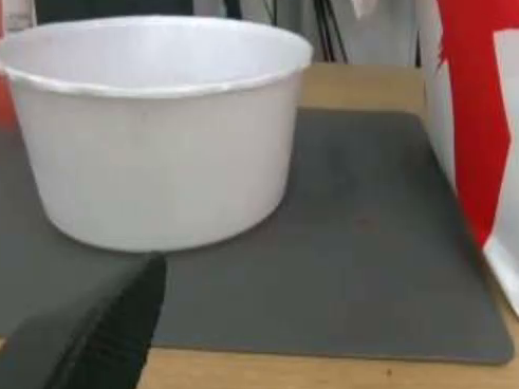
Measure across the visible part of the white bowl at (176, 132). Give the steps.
True span ≈ 17.7 cm
Opposite edges: (24, 138), (293, 128)
Span in pixels = sqrt((293 - 24)^2 + (138 - 128)^2) = 269 px
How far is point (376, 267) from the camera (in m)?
0.353
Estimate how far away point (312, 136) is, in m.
0.548
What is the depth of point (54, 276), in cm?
32.1
